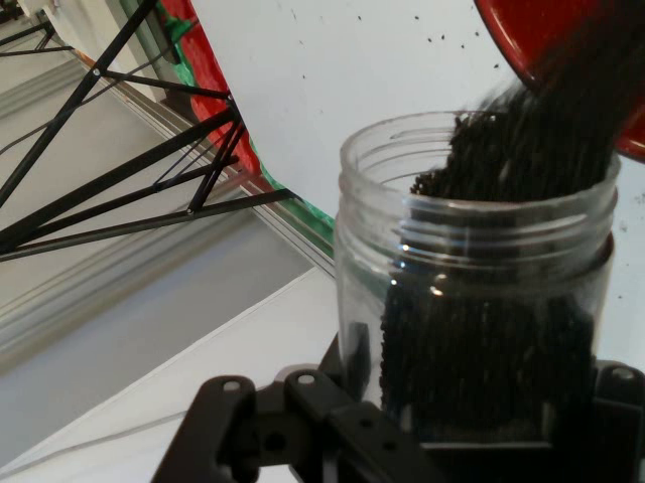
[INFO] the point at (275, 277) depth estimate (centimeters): 103.1
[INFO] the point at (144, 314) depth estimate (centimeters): 106.1
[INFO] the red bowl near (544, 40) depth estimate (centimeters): 23.5
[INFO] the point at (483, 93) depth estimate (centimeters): 36.4
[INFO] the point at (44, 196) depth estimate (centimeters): 161.9
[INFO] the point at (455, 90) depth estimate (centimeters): 38.6
